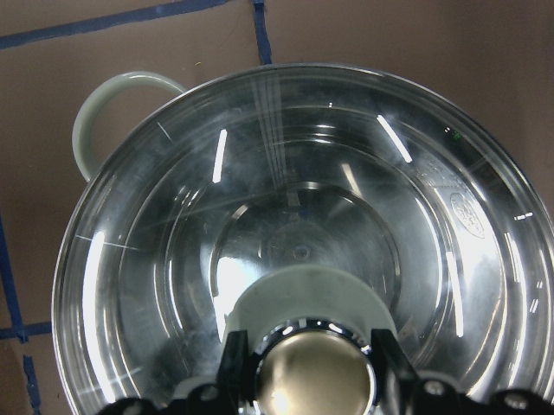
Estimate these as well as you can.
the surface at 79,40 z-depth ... 12.6 inches
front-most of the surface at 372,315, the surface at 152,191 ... the surface at 372,315
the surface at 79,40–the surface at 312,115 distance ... 8.9 inches
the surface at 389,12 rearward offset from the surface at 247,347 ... 6.5 inches
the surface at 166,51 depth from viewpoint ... 12.5 inches
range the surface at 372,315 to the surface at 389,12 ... 9.9 inches
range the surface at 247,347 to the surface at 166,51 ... 10.2 inches
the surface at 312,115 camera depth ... 8.2 inches
